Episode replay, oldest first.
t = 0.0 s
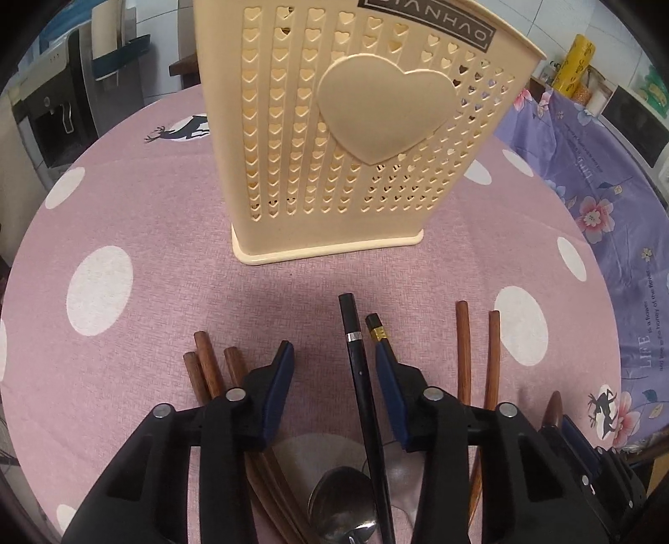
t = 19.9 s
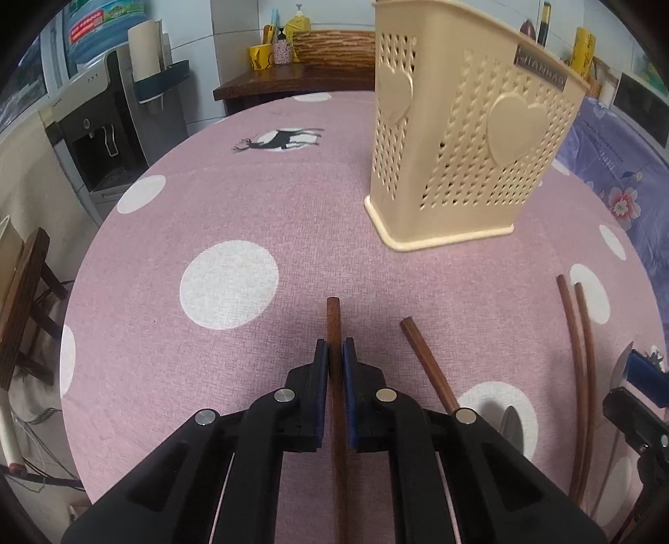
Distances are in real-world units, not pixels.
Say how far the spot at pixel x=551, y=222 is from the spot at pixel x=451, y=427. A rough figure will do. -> 11 inches
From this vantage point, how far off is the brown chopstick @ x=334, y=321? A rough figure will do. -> 5 inches
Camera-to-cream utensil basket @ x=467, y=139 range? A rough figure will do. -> 4 inches
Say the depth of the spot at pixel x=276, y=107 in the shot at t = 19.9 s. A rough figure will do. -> 14 inches
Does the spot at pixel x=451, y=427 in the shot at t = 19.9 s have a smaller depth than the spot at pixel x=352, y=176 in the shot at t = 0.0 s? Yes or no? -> yes
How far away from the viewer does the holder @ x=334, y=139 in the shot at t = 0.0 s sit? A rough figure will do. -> 3 inches
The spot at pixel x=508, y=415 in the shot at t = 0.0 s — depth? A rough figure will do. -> 2 inches
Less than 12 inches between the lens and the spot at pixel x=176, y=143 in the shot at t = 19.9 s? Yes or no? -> no
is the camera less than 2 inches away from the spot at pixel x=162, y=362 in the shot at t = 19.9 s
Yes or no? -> no
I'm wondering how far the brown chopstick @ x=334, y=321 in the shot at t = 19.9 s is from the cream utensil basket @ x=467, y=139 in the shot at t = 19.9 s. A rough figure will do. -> 5 inches
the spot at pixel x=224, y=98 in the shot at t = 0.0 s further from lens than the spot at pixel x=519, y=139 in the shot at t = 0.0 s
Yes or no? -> no
